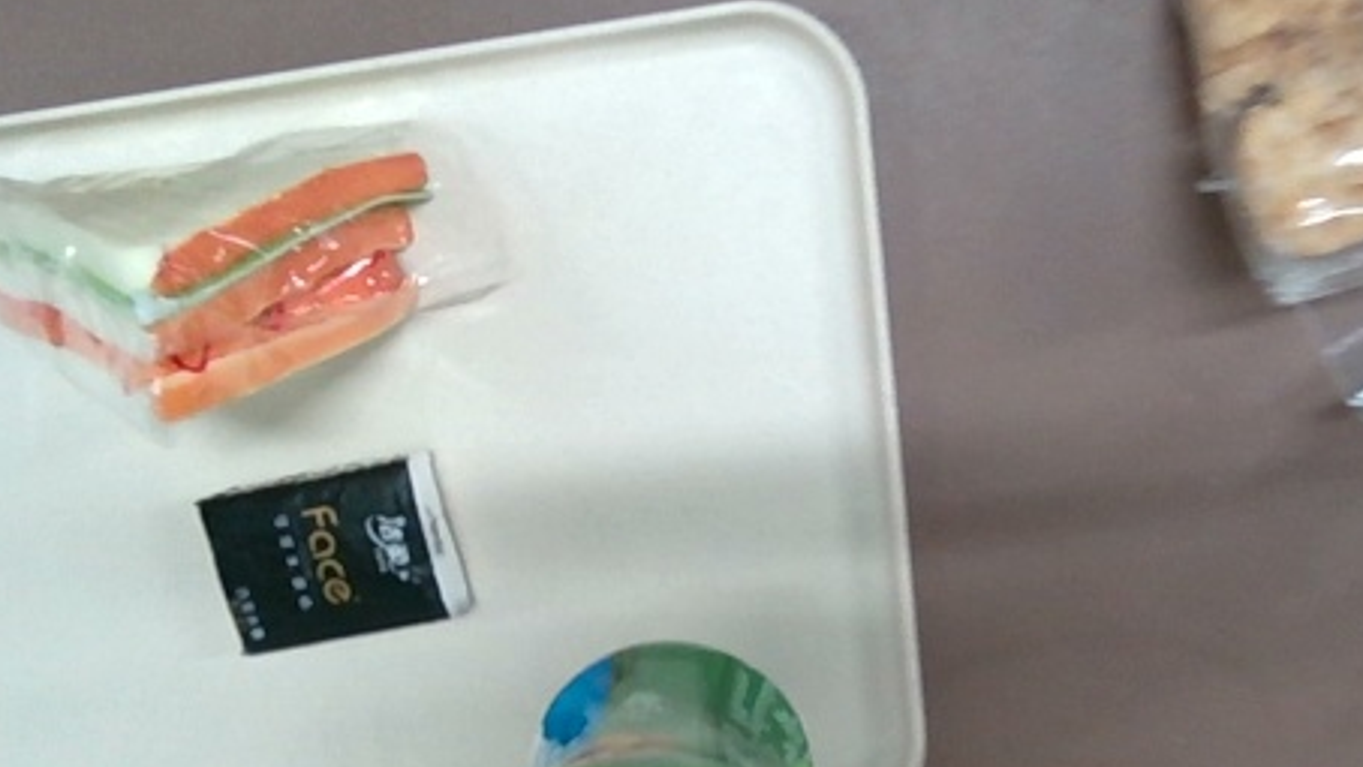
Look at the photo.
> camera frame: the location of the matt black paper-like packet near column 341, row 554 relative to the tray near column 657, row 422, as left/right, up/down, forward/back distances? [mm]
left 99 millimeters / down 43 millimeters / back 12 millimeters
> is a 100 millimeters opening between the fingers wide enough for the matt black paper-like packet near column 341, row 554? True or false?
true
